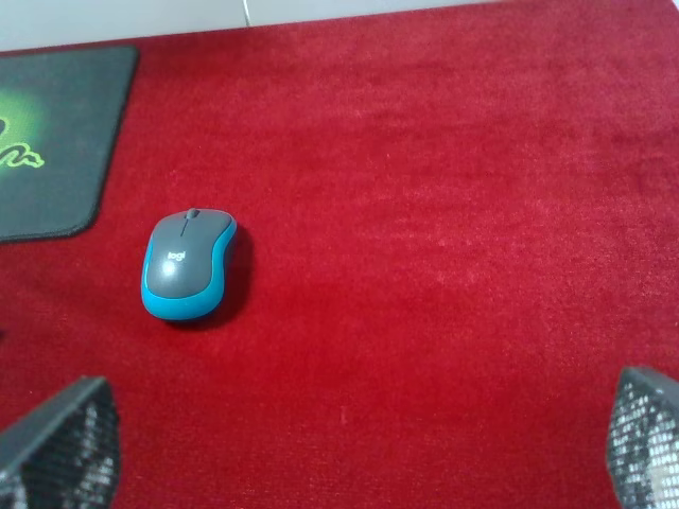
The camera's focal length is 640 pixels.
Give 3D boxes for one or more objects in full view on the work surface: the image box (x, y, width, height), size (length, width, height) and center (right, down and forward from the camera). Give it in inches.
1. blue gray computer mouse: [141, 209, 96, 112]; [3.2, 2.1, 1.5]; [-4.0, 0.3, 17.2] in

